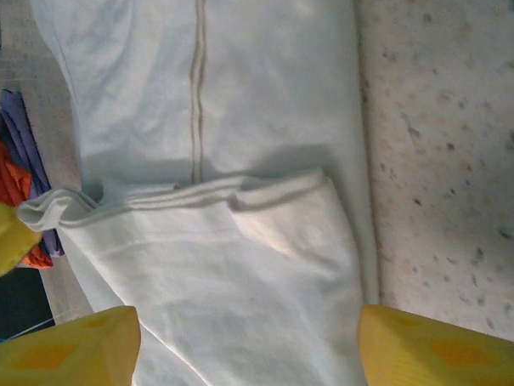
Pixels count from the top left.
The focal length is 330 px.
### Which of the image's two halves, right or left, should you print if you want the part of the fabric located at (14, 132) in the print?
left

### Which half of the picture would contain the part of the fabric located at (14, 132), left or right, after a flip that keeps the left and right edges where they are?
left

